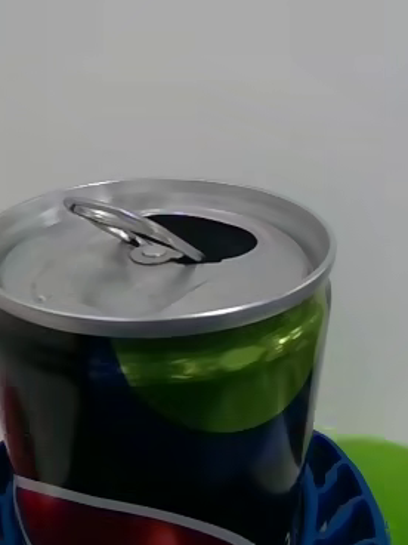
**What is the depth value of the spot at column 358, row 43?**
355 millimeters

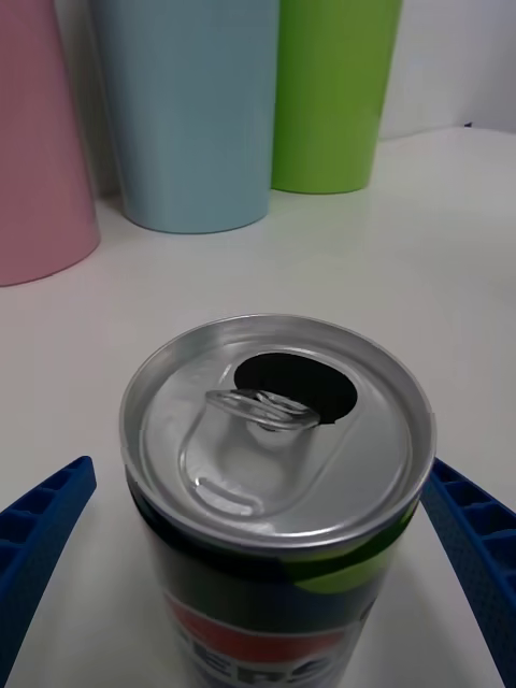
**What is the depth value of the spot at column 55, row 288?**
306 millimeters

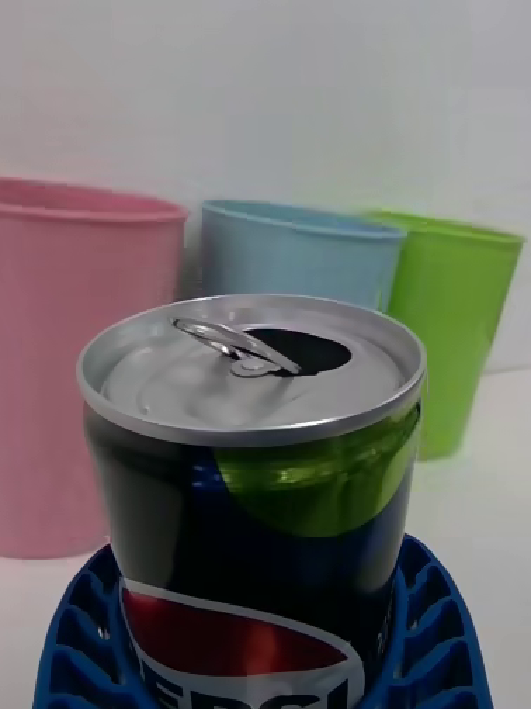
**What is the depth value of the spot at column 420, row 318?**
489 millimeters

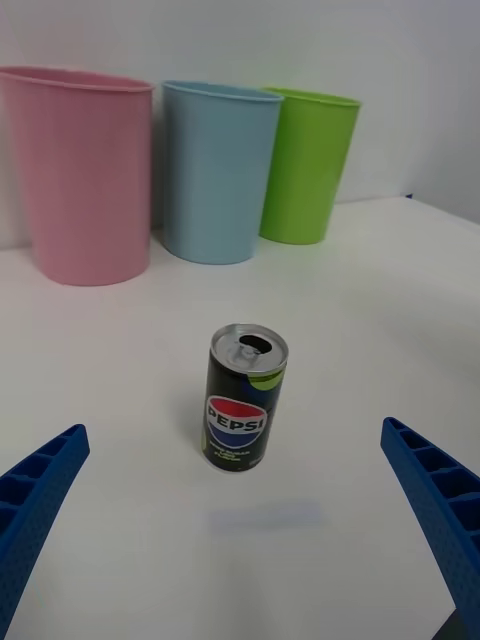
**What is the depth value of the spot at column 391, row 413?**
366 millimeters

